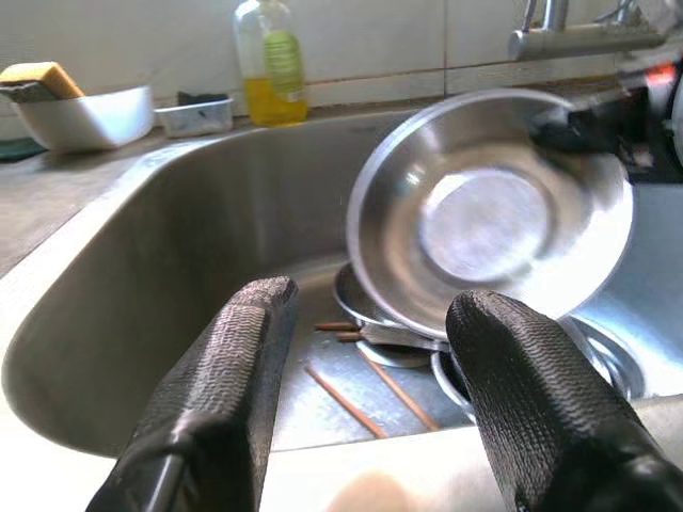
How far into the scene is point (199,168), counting from the camera? Tell me briefly. Depth: 0.438m.
Estimate the distance that separates point (636,34) and point (439,20). Tell me briefly. Close to 0.211m.
How far away does point (520,176) sit from the point where this was shot? Answer in a sentence. Its depth is about 0.285m.
which one is more distant point (238,56) or point (147,244)
Tell me briefly. Point (238,56).
